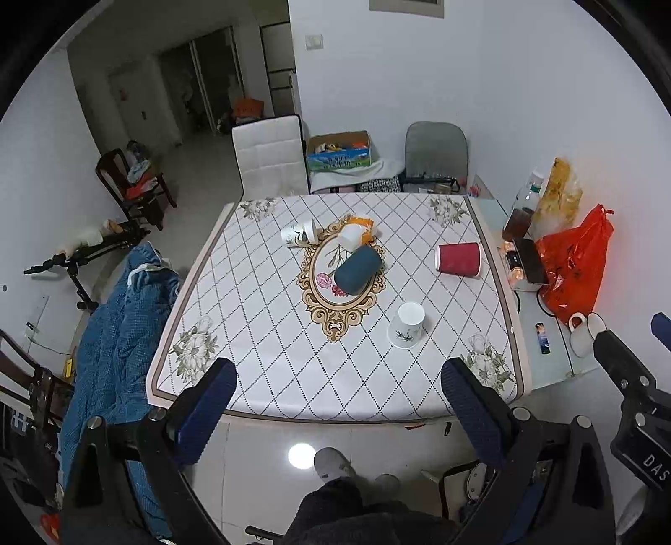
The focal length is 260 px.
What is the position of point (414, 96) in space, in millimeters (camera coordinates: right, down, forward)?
(439, -1055, 1111)

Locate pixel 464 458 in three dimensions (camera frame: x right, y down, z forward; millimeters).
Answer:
(594, 810, 878)

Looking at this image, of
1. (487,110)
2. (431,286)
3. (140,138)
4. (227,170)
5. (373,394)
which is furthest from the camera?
(140,138)

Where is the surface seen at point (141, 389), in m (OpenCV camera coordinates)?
(-0.816, 0.441, 0.771)

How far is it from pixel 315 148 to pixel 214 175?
1885 millimetres

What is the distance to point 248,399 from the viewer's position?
46.1cm

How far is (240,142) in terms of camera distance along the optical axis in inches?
48.73

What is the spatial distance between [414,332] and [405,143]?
128.3cm

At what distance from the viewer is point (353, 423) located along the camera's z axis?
1.489ft

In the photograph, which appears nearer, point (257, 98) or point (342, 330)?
point (342, 330)

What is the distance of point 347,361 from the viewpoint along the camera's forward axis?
506mm

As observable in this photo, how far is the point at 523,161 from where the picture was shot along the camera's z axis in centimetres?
76.7

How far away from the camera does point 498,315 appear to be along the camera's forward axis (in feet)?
1.757

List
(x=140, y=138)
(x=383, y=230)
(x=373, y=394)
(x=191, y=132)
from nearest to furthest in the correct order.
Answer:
1. (x=373, y=394)
2. (x=383, y=230)
3. (x=140, y=138)
4. (x=191, y=132)

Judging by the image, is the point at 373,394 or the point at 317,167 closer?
the point at 373,394

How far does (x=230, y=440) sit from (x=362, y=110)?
74.29 inches

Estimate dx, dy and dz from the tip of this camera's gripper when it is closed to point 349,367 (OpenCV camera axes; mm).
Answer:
(26, 133, 368)

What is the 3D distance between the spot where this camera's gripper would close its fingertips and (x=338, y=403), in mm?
376

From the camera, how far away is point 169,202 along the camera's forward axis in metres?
2.361

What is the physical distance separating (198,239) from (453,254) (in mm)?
2001

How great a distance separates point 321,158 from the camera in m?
1.251

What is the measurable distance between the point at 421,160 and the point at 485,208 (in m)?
0.726

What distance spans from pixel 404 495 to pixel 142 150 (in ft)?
15.378

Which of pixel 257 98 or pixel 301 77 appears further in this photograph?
pixel 257 98

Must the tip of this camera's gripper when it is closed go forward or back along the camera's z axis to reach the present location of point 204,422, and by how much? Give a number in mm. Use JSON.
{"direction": "back", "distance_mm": 51}

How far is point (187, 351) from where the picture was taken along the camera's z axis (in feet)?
1.750

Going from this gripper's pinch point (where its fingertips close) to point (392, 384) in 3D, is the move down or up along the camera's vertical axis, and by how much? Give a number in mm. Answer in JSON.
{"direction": "down", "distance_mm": 163}
